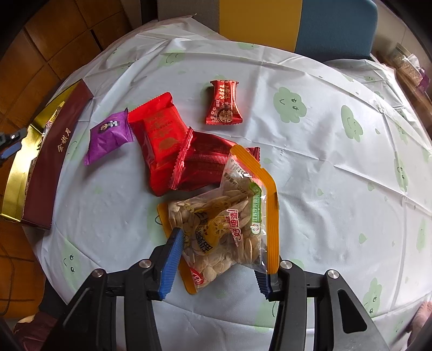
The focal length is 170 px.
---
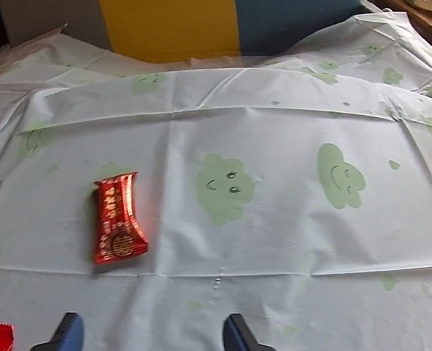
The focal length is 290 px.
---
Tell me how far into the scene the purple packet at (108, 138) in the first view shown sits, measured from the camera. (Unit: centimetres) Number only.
14.2
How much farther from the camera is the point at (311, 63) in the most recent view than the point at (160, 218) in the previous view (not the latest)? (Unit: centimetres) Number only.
46.1
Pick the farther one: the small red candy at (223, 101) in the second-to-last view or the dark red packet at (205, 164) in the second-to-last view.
small red candy
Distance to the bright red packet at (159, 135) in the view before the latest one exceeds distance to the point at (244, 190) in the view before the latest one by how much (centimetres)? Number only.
5.8
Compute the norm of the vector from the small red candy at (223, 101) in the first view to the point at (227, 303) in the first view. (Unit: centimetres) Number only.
19.3
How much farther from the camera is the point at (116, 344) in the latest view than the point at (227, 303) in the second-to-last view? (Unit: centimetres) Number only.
3.4
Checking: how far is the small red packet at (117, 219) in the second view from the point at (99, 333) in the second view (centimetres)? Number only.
7.9
